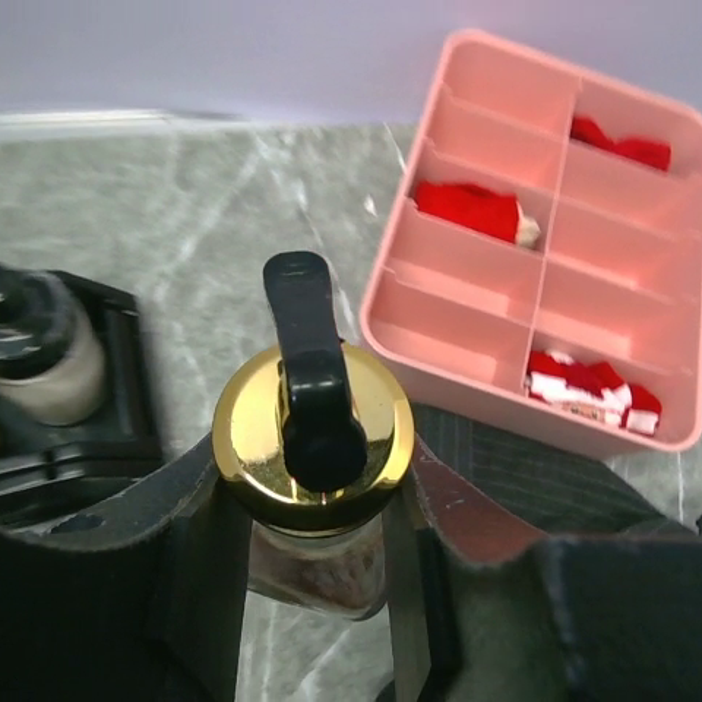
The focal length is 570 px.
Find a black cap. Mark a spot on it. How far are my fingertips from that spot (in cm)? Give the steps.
Where the fingertips would meet: at (324, 422), depth ≈ 14.9 cm
Black cap: at (13, 321), depth ≈ 28.9 cm
Ahead = object depth − fingertip depth = 28.9 − 14.9 = 14.0 cm
Right of the fingertips ≈ -16.4 cm
Down from the fingertips ≈ -3.5 cm
Straight-line distance = √(ahead² + right² + down²) = √(14.0² + (-16.4)² + (-3.5)²) = 21.8 cm
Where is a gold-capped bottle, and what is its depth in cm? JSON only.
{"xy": [312, 423], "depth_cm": 9.8}
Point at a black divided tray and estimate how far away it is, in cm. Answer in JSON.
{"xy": [48, 471], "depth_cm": 30.5}
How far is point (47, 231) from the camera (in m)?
0.44
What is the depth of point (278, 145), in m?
0.51
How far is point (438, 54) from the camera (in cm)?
48.7
